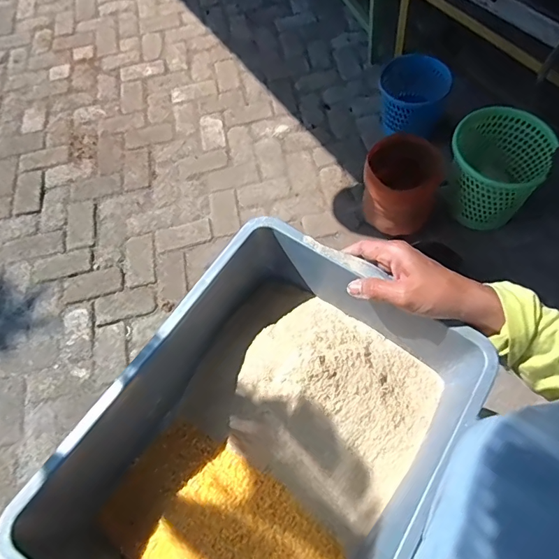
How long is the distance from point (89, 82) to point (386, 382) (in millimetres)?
2147

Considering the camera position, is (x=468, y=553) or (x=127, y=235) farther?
(x=127, y=235)

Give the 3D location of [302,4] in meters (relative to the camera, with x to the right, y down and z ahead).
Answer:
(0.117, -1.385, 2.187)

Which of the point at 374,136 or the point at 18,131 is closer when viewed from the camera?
the point at 374,136

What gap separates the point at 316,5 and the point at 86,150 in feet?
4.31

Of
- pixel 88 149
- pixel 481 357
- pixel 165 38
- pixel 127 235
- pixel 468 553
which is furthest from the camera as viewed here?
pixel 165 38

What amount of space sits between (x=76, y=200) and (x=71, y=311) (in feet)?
1.54

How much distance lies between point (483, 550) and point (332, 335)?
22.9cm

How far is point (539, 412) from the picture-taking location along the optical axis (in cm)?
30.2

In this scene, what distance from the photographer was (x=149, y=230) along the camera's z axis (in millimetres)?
1674

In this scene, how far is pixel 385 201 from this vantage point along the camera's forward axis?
1.37 m

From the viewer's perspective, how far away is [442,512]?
0.30 metres

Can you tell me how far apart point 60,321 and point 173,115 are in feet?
3.16

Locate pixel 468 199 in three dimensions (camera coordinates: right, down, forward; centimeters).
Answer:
(62.1, -26.2, 139.5)

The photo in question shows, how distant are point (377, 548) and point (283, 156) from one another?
5.225 ft

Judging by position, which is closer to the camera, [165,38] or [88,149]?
[88,149]

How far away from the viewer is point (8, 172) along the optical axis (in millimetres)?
1892

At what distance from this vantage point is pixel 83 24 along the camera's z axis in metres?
2.31

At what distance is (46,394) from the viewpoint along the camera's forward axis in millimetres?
1460

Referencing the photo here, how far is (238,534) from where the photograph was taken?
0.41m

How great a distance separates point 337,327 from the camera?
0.47 m

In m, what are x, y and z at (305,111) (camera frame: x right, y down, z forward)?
(0.114, -0.734, 1.909)

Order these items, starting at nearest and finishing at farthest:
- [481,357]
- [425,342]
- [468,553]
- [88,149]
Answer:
[468,553], [481,357], [425,342], [88,149]
